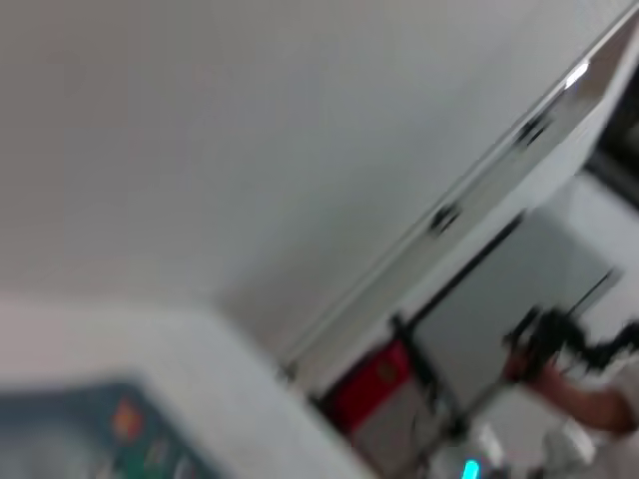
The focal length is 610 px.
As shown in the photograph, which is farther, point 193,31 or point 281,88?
point 281,88

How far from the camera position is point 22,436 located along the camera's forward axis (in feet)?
1.513

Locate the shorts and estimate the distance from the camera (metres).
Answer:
(90, 439), 0.527 metres

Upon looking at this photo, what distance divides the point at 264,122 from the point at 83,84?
0.222 meters

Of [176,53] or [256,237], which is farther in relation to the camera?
[256,237]

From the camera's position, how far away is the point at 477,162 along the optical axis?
133.5 cm

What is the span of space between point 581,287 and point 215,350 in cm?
199.7

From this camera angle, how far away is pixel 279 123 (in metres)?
0.641

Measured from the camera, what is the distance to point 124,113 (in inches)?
18.61

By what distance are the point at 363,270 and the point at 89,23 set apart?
0.959 m

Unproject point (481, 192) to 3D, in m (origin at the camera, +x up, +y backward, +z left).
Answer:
(0.168, -2.029, -0.561)

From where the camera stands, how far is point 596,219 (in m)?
2.714

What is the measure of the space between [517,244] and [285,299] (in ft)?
5.792

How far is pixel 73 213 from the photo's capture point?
51.6 centimetres

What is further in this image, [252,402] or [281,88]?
[252,402]

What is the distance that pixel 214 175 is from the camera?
2.049 feet

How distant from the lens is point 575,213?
272.1 centimetres

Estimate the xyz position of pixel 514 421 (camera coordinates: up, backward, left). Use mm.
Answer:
(-700, -2393, -787)
